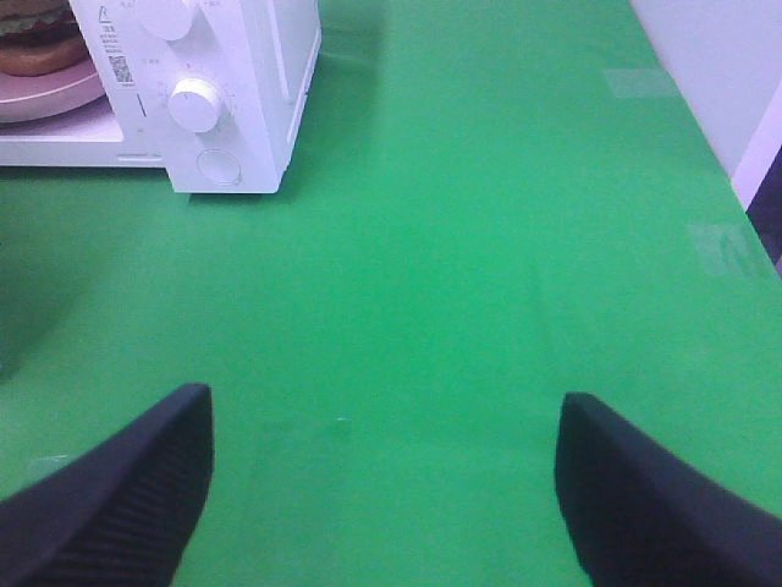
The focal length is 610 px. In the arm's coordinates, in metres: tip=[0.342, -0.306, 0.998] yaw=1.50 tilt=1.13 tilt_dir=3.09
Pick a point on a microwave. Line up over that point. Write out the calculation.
Microwave: at (244, 98)
Going straight down, the gripper lands: below the picture
Offset right in the picture ≈ -0.106 m
Offset up in the picture ≈ 0.345 m
Picture right, in the arm's axes = (cos(yaw), sin(yaw)) = (cos(1.50), sin(1.50)) = (0.071, 0.997)
Picture up, in the arm's axes = (-sin(yaw), cos(yaw)) = (-0.997, 0.071)
Move = offset right × picture right + offset up × picture up = -0.106 × (0.071, 0.997) + 0.345 × (-0.997, 0.071) = (-0.351, -0.081) m
New position = tip + move = (0.342, -0.306) + (-0.351, -0.081) = (-0.009, -0.387) m
Length of the move = √((-0.351)² + (-0.081)²) = 0.360 m
Lined up already (within 0.02 m)? 0.360 ≥ 0.02, so no
